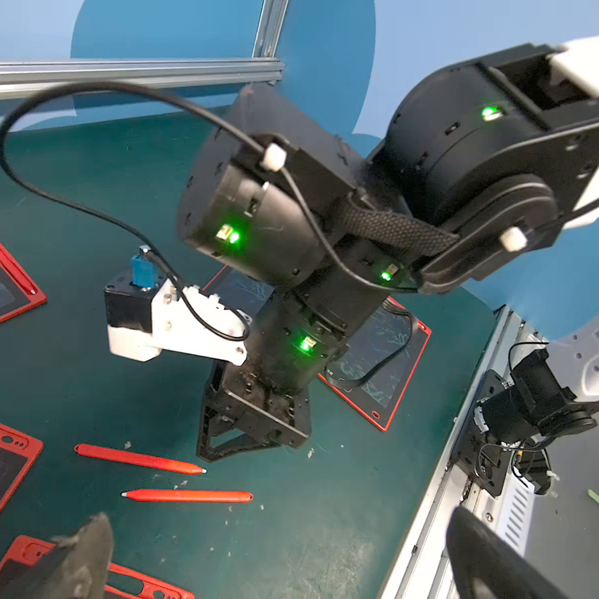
(1) i need the depth for the red stylus seen at column 121, row 456
a) 30.1 cm b) 50.9 cm c) 17.8 cm d) 86.1 cm
Solution: a
